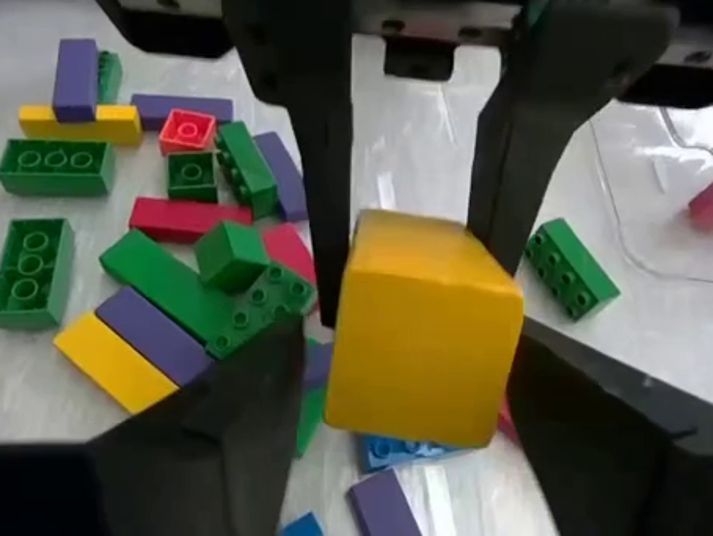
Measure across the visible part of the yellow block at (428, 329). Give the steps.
Physical size ≈ 3.3 cm
Endpoints: (336, 316), (517, 342)
Size in the image = √((517 - 336)² + (342 - 316)²) = 183 px
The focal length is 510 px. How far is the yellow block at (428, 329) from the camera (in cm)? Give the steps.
Distance = focal length · physical size / size in the image = 510 · 3.3 / 183 = 9.2 cm
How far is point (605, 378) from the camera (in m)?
0.073
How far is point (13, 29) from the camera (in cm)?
44.3
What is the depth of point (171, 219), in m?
0.336
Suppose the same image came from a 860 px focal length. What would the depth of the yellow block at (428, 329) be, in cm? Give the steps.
Distance = focal length · physical size / size in the image = 860 · 3.3 / 183 = 15.5 cm
